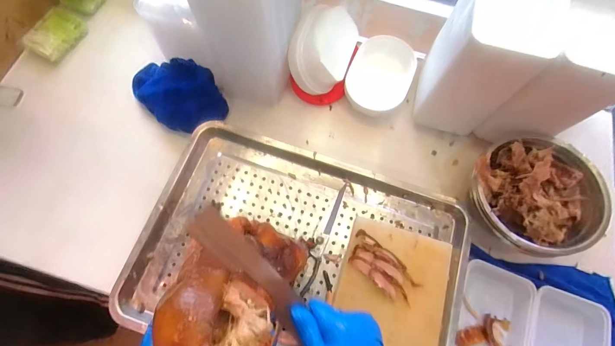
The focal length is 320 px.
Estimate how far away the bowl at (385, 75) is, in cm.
62.1
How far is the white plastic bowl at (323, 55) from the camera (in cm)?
59.1
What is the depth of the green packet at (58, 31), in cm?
64.0
